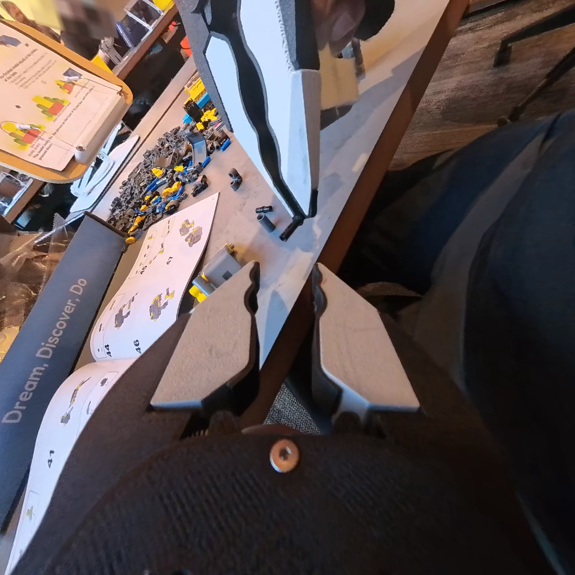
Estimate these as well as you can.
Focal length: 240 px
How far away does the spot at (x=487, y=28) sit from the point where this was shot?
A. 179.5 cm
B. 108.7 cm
B
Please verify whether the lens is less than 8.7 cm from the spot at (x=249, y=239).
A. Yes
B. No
B
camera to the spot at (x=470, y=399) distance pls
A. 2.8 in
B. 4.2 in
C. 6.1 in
C
